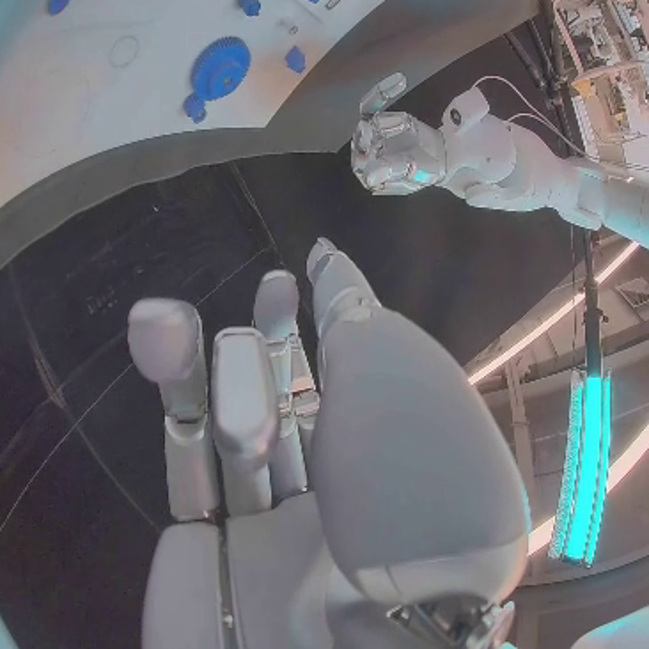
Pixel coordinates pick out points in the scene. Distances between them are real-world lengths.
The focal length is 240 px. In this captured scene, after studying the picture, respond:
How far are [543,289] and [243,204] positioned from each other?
5.189 feet

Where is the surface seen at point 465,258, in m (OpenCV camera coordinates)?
(0.641, -0.256, 0.965)

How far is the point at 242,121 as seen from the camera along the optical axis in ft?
0.970

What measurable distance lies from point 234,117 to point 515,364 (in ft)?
10.538

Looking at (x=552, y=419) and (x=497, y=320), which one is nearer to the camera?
(x=497, y=320)

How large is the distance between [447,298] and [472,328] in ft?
0.711

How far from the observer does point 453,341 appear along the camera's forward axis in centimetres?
110.4

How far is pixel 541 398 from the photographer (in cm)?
207.6

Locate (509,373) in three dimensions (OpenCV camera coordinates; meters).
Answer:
(2.215, 0.442, 2.297)

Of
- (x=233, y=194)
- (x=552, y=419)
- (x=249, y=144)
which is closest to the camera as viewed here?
(x=249, y=144)

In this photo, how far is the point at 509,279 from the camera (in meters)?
0.987

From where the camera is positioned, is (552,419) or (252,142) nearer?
(252,142)

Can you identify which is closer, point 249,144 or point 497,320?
point 249,144

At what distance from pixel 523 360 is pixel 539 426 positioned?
856 millimetres

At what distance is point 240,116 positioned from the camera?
0.925 ft

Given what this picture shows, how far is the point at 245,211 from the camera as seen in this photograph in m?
0.893

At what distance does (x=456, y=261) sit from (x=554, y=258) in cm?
69.0

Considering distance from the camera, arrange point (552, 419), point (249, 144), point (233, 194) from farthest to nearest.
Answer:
point (552, 419)
point (233, 194)
point (249, 144)

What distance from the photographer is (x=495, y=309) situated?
1.042 metres

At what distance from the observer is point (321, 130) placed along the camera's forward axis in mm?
502

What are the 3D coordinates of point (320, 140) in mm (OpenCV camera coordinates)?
(-19, -381, 558)

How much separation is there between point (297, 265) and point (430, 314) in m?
0.636

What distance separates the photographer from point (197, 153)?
0.945ft
